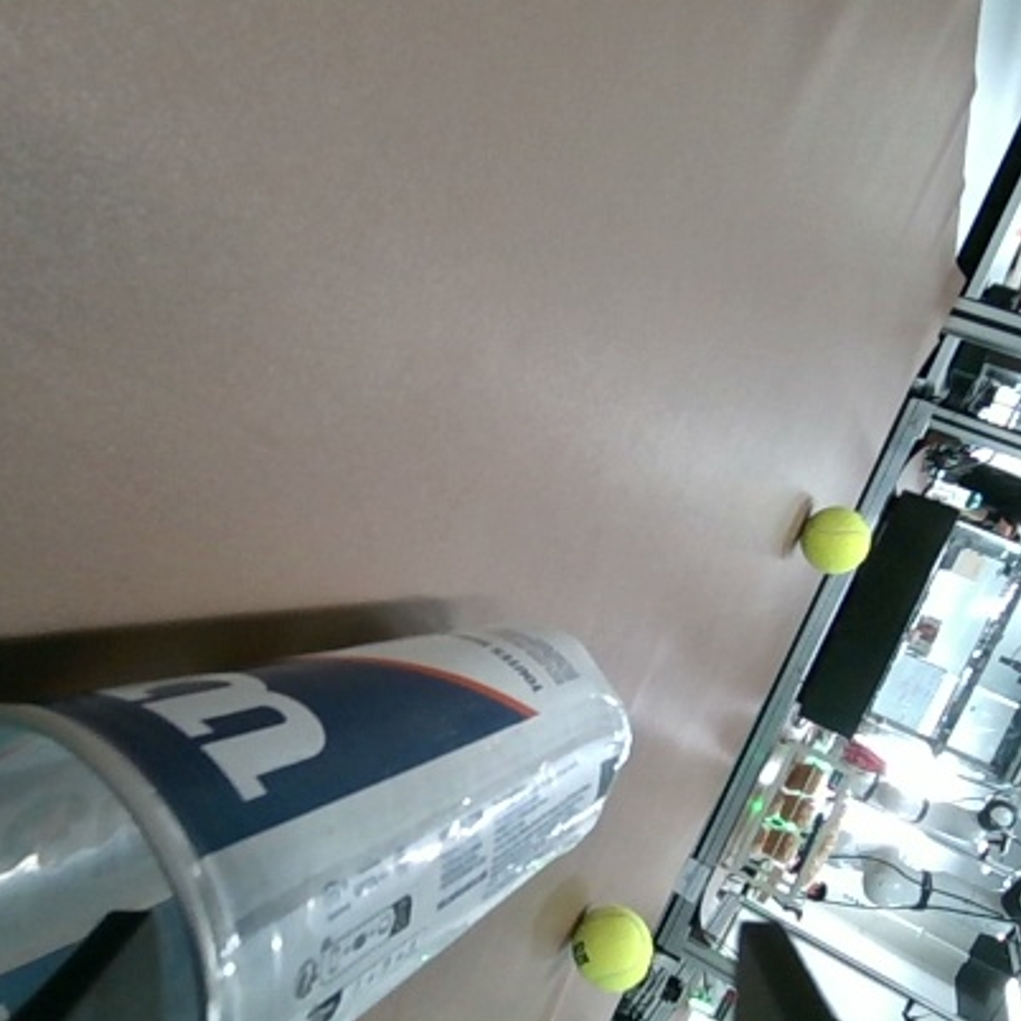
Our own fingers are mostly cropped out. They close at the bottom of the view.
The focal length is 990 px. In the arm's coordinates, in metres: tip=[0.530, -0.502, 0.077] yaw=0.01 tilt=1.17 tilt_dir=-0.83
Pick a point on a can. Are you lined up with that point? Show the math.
Can: at (326, 814)
Where the gripper would land if it went straight down: (377, 929)
Offset right in the image ≈ 0.005 m (measured parallel to the ground, though from here the point appears left of the landing spot)
Offset up in the image ≈ 0.020 m
Image right, in the arm's axes = (cos(yaw), sin(yaw)) = (cos(0.01), sin(0.01)) = (1.000, 0.010)
Image up, in the arm's axes = (-sin(yaw), cos(yaw)) = (-0.010, 1.000)
Move = offset right · image right + offset up · image up = 0.005 · (1.000, 0.010) + 0.020 · (-0.010, 1.000) = (0.005, 0.020) m
Goal = tip + move = (0.530, -0.502) + (0.005, 0.020) = (0.535, -0.482) m
Distance to move = √(0.005² + 0.020²) = 0.021 m
Lined up (within 0.02 m)? 0.021 ≥ 0.02, so no
